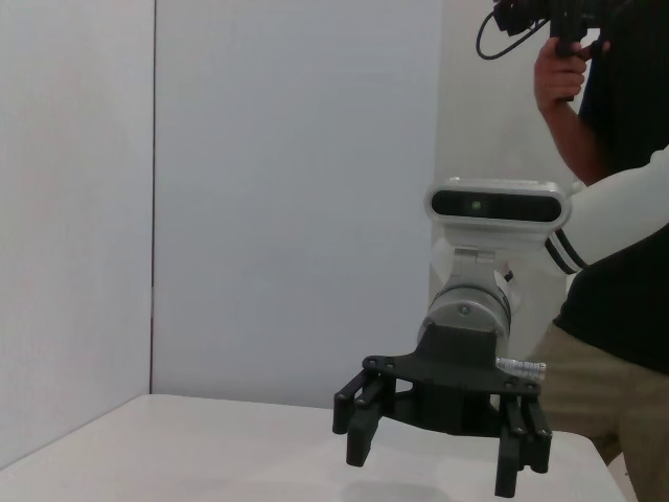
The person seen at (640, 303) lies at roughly 87 cm from the camera.
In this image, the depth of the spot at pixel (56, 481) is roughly 59 cm.
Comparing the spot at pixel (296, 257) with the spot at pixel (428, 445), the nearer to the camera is the spot at pixel (428, 445).
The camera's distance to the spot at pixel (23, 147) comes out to 62 cm.
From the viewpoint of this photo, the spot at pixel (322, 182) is 84 cm away.
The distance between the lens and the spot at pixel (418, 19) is 82 cm.
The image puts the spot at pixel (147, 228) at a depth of 84 cm.
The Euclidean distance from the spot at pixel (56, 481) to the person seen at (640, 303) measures 74 cm.
